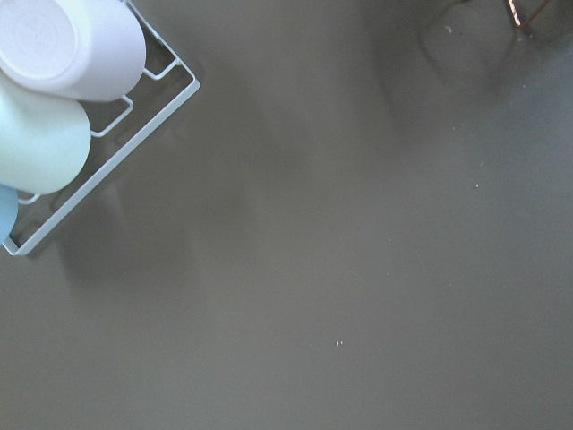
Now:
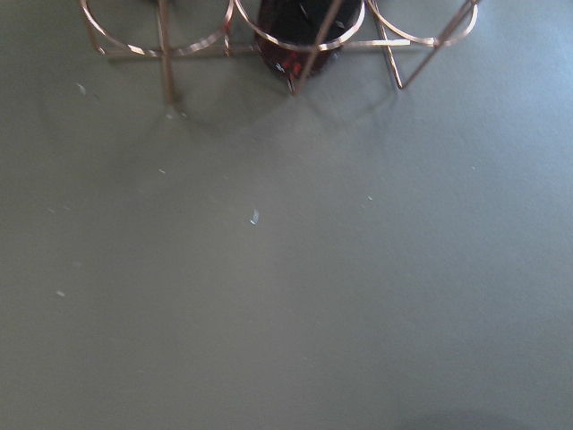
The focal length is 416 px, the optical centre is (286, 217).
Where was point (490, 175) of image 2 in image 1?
out of view
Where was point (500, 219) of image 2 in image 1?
out of view
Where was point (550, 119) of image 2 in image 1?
out of view
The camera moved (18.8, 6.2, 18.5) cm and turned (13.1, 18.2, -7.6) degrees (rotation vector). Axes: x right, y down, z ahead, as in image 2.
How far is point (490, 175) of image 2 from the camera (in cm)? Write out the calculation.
Match in image 1: out of view, so can't triangulate
Depth: about 31.8 cm
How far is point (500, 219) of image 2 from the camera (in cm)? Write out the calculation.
Match in image 1: out of view, so can't triangulate
Depth: about 30.8 cm
